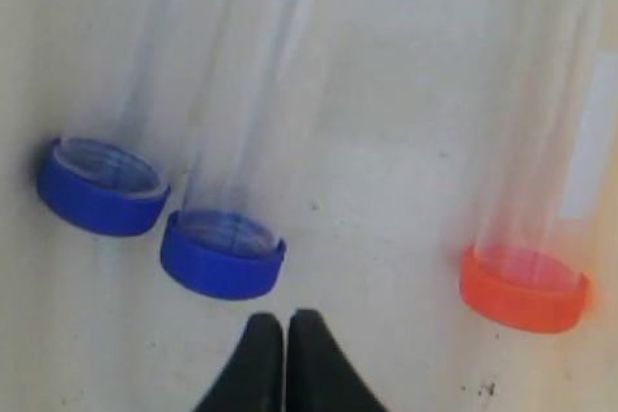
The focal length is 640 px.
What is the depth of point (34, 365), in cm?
20.8
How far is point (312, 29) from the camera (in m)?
0.179
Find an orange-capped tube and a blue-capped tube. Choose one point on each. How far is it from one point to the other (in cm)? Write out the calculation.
Orange-capped tube: pixel (525, 287), depth ~ 17.8 cm
Blue-capped tube: pixel (222, 253), depth ~ 16.8 cm
Difference across the image ~ 8.3 cm
Depth difference = 17.8 - 16.8 = 1.0 cm
Straight-line distance = sqrt(difference across the image**2 + depth difference**2) = sqrt(8.3**2 + 1.0**2) = 8.4 cm
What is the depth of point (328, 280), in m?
0.203
